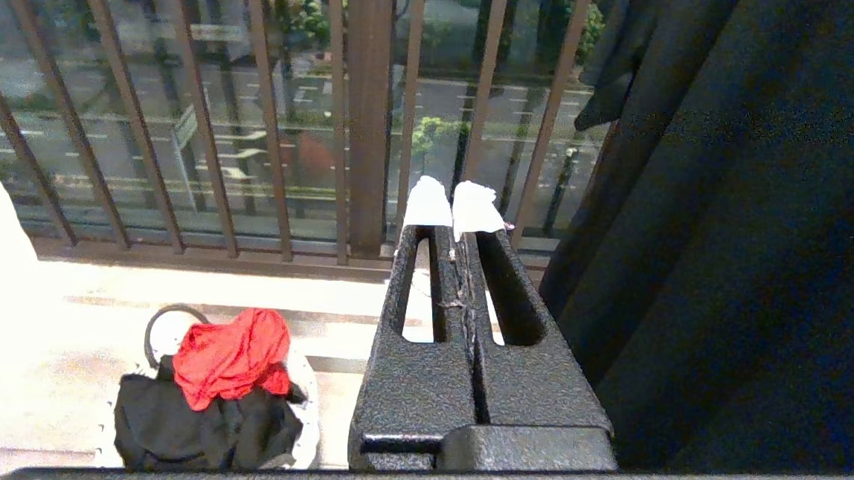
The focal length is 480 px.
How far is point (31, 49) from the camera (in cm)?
87.2
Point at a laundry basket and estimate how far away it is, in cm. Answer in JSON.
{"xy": [169, 322], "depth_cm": 96.7}
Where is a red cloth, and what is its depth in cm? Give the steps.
Location: (229, 356)
Endpoints: (174, 369), (288, 347)
Size in the image = √((288 − 174)² + (369 − 347)²) = 116 px
Actual size ≈ 20.5 cm
Distance from the camera = focal length × actual size / size in the image = 480 × 20.5 / 116 = 84.8 cm
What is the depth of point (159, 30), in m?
0.840
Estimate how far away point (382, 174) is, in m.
1.004
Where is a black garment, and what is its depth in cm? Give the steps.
Location: (225, 438)
Endpoints: (114, 414), (291, 412)
Size in the image = √((291 − 114)² + (414 − 412)²) = 177 px
Actual size ≈ 30.7 cm
Distance from the camera = focal length × actual size / size in the image = 480 × 30.7 / 177 = 83.3 cm
